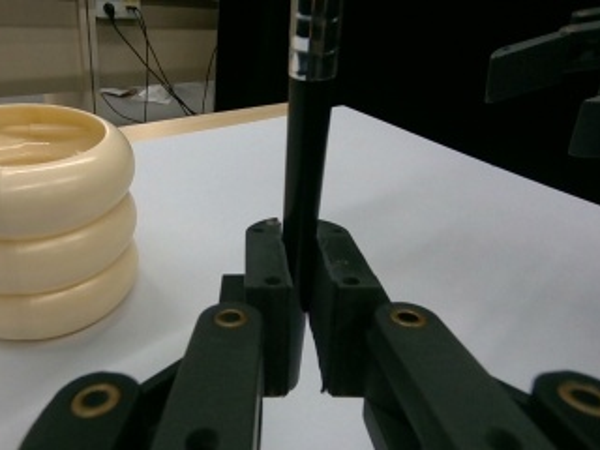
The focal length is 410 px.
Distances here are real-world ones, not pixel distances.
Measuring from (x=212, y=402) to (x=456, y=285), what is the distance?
0.30 m

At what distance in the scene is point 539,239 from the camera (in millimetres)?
411

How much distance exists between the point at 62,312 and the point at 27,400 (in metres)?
0.04

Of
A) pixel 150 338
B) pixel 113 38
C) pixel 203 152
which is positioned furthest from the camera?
pixel 113 38

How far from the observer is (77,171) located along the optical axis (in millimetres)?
170

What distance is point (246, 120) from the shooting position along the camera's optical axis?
1.986ft

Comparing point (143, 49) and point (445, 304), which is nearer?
point (445, 304)

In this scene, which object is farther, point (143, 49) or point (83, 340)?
point (143, 49)

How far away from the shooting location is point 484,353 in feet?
0.87

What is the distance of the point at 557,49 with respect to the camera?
0.689ft

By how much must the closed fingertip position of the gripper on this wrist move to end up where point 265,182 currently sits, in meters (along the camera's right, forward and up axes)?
(-0.033, 0.289, 0.049)

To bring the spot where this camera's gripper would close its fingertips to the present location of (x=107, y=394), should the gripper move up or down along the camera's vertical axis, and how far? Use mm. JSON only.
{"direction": "down", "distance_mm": 17}

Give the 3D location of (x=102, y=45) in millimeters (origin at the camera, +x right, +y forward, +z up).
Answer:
(-781, 1530, 708)

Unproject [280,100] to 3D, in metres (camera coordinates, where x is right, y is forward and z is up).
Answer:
(-0.071, 1.413, 0.433)

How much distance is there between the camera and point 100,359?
20.1 centimetres

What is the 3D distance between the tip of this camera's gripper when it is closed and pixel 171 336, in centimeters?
14.2

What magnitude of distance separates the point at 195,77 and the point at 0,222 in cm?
189.5

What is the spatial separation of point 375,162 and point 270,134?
136 mm

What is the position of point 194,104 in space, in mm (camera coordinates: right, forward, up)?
(-519, 1943, 591)

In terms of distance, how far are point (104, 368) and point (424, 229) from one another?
292 millimetres

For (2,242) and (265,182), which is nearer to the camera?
(2,242)

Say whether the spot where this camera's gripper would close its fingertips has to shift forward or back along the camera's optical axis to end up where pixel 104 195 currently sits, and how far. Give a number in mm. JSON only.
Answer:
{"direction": "forward", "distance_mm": 69}

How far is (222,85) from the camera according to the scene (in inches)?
57.40

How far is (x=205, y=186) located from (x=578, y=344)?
0.31 metres

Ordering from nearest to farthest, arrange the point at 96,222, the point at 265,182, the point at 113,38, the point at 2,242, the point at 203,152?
1. the point at 2,242
2. the point at 96,222
3. the point at 265,182
4. the point at 203,152
5. the point at 113,38

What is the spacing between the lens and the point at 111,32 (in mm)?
1525

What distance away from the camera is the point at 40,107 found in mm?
217
